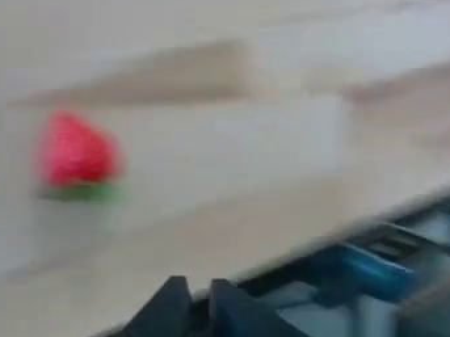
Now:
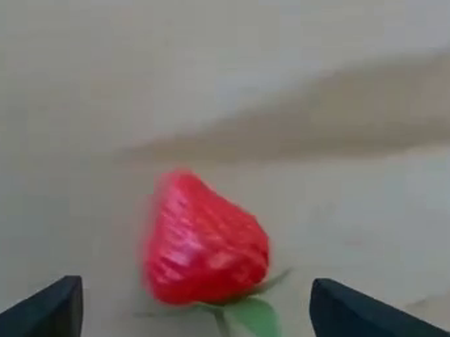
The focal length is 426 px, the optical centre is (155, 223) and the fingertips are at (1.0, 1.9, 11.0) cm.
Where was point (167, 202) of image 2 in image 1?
[50, 130]
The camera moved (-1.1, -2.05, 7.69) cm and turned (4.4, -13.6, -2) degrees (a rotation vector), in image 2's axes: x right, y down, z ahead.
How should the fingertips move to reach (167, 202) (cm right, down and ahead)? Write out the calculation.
Same point in image 1: (50, 130)
Lens distortion: small
With the camera's turn undone = (50, 130) rotated by (-4.4, 13.6, 2) degrees = (156, 164)
Disparity in y = 164 - 202 = -38 px
Pixels from centre = 164 - 223 = -59 px
Depth = (focal length × move down - pixels from centre × move ahead) / disparity = (426 × (-2.05) - (-59) × 7.69) / (-38) = (-873.3 - (-453.71)) / (-38) = -419.59 / (-38) = 11.0 cm
Right of the camera = (x - centre x) × depth / focal length = (167 - 155) × 11.0 / 426 = 0.3 cm
Down from the camera = (y - centre y) × depth / focal length = (202 - 223) × 11.0 / 426 = -0.5 cm
From the fingertips = (right, down, depth) - fingertips = (0.3, -0.5, 11.0) - (1.0, 1.9, 11.0) = (-0.7, -2.4, 0.0) cm
Is that point where the fingertips would close? no
